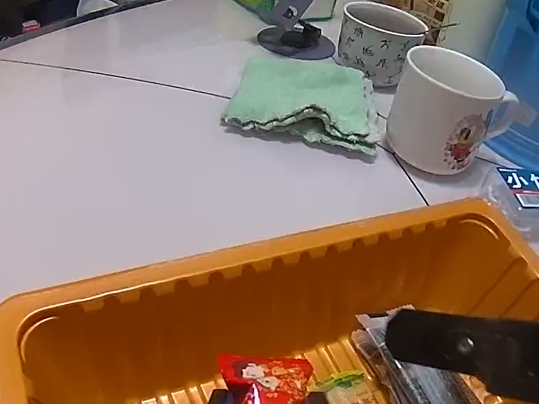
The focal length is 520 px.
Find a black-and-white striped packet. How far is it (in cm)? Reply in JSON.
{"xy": [417, 384], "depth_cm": 24.9}
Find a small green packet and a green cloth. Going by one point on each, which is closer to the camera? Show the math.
Small green packet: pixel (351, 392), depth ~ 25.7 cm
Green cloth: pixel (299, 106), depth ~ 40.1 cm
Comparison: 25.7 < 40.1
Answer: small green packet
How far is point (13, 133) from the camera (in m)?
0.38
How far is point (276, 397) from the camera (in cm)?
14.8
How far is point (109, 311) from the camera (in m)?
0.21
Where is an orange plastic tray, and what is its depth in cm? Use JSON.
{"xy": [216, 281], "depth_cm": 22.8}
